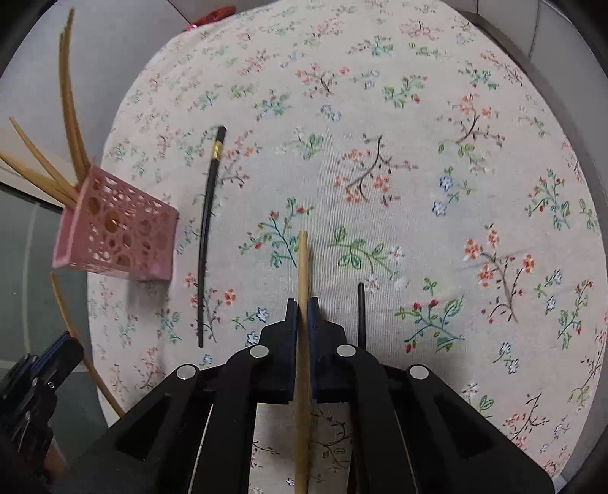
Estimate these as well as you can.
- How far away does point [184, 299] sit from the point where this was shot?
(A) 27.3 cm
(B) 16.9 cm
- (B)
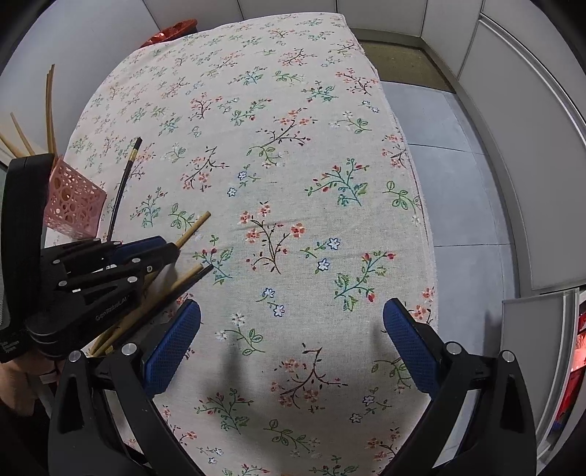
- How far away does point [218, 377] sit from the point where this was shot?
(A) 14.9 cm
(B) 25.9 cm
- (A)
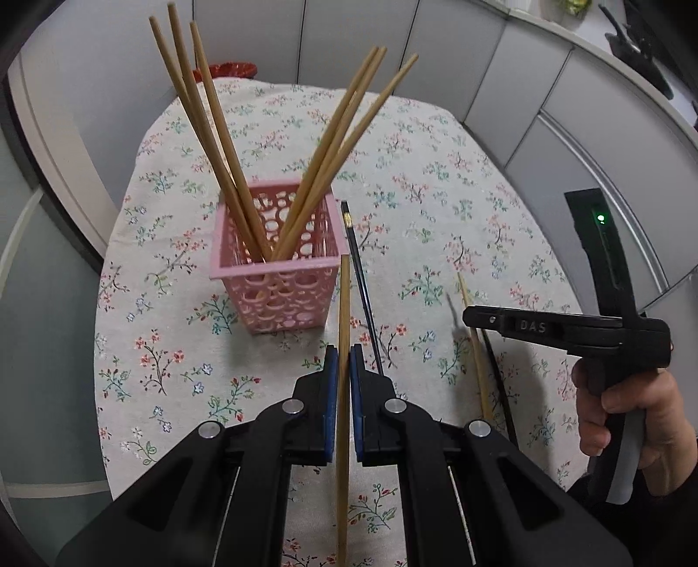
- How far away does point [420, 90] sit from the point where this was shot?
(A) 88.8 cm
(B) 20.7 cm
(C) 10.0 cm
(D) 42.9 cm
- (A)
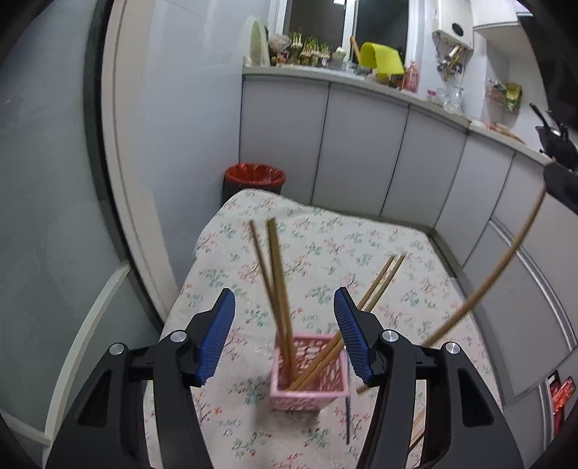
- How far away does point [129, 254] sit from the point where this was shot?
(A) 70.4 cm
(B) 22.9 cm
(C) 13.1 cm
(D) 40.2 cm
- (B)
